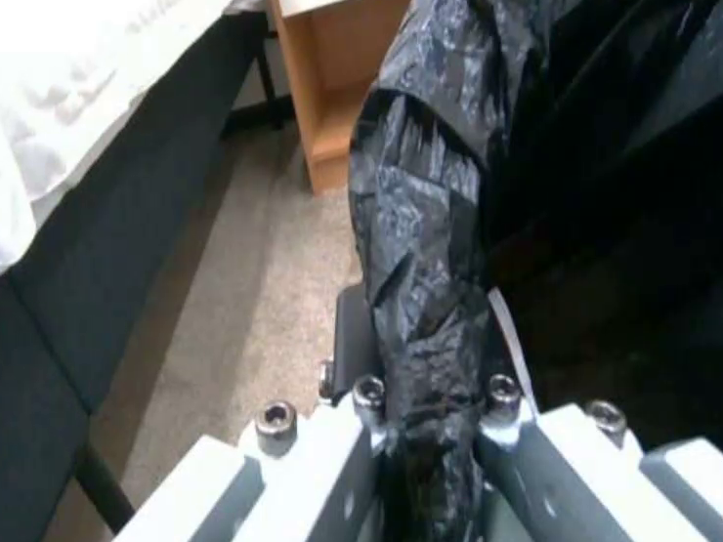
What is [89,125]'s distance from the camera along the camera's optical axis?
39.6 centimetres

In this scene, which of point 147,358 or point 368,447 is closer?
point 368,447

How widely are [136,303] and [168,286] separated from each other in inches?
16.94

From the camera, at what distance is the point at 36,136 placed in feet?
1.056

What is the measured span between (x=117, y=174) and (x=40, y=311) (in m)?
0.159

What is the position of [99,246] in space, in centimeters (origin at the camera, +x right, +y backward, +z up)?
(-25.1, -45.2, 1.7)

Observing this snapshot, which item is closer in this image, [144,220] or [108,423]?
[144,220]

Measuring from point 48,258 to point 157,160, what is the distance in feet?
0.714

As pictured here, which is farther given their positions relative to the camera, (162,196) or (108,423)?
(108,423)

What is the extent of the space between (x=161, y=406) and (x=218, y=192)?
0.512m

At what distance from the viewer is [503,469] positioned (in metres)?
0.092

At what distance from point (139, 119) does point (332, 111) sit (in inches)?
24.17

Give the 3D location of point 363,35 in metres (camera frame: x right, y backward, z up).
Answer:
(0.005, -1.164, 0.430)

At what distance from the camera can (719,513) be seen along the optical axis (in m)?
0.068

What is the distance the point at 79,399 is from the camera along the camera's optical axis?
40.5 centimetres

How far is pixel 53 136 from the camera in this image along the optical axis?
1.123ft

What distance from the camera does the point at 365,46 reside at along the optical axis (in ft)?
3.860

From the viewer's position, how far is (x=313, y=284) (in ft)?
2.684

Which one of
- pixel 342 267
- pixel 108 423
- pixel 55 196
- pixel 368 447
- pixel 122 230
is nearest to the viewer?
pixel 368 447

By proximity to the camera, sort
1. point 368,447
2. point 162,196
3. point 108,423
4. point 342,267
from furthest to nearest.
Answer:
point 342,267
point 108,423
point 162,196
point 368,447

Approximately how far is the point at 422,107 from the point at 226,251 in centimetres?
89.0

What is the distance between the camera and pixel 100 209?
1.506ft

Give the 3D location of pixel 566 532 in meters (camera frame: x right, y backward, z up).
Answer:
(0.034, -0.078, -0.032)
